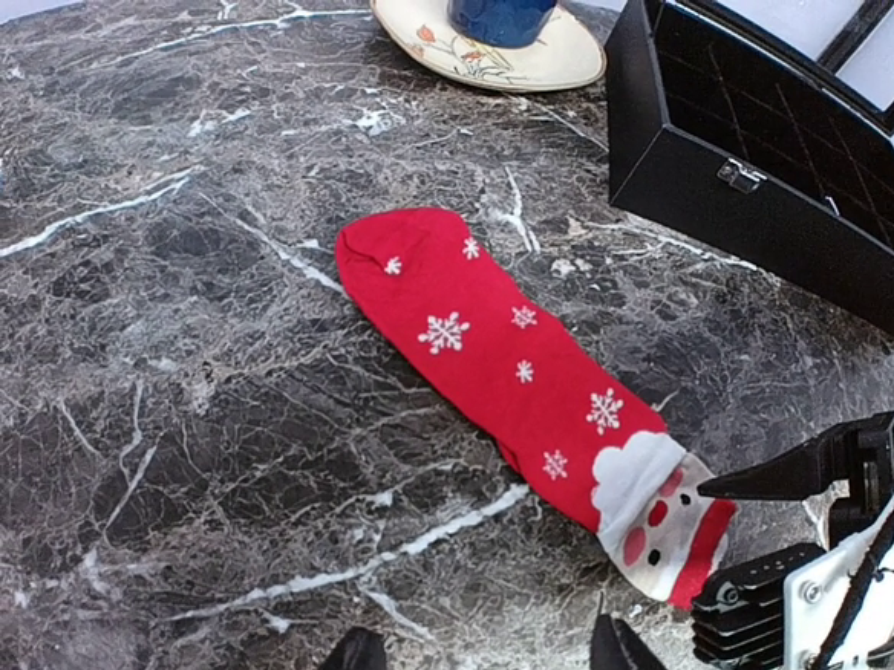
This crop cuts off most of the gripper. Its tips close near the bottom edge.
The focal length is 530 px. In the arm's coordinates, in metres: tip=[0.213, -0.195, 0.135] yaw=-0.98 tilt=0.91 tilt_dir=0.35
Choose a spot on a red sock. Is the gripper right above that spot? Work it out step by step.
Red sock: pixel (584, 439)
Going straight down, the gripper lands at: (399, 624)
Gap right in the picture ≈ 0.088 m
Gap up in the picture ≈ 0.087 m
Picture right, in the arm's axes = (cos(yaw), sin(yaw)) = (cos(-0.98), sin(-0.98)) = (0.557, -0.830)
Picture up, in the arm's axes = (-sin(yaw), cos(yaw)) = (0.830, 0.557)
Move = gap right × picture right + gap up × picture up = 0.088 × (0.557, -0.830) + 0.087 × (0.830, 0.557) = (0.121, -0.025) m
Target = tip + move = (0.213, -0.195) + (0.121, -0.025) = (0.334, -0.220) m
Distance to move = √(0.121² + (-0.025)²) = 0.124 m
Lined up (within 0.02 m)? 0.124 ≥ 0.02, so no
